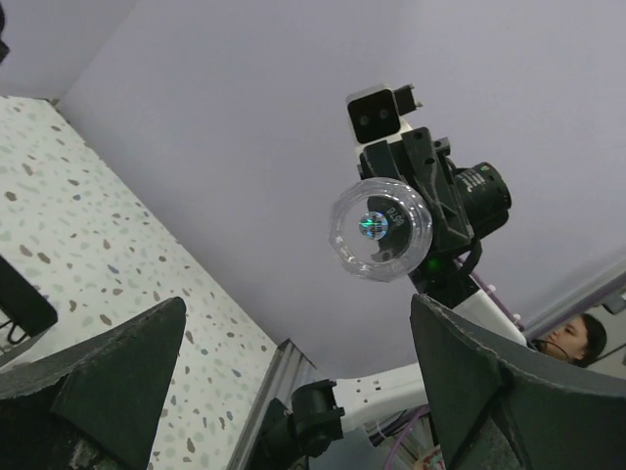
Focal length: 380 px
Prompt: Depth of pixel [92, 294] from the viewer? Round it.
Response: ~55 cm

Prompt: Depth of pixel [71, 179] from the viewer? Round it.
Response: ~68 cm

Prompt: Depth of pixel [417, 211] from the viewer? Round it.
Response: ~20 cm

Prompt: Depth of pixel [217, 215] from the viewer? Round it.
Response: ~84 cm

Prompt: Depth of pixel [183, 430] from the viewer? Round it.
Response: ~52 cm

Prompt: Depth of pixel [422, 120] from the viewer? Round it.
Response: ~74 cm

